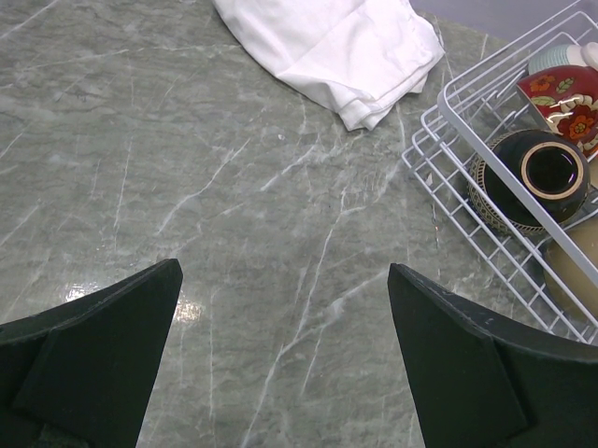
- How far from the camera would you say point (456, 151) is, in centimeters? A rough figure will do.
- 45 cm from the camera.
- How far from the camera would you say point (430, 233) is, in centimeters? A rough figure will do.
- 39 cm from the camera.
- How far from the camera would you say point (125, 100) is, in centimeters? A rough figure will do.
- 34 cm from the camera.
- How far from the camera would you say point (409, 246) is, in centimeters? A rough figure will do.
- 38 cm from the camera.
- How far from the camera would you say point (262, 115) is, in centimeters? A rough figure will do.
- 38 cm from the camera.
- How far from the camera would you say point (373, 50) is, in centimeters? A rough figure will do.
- 42 cm from the camera.
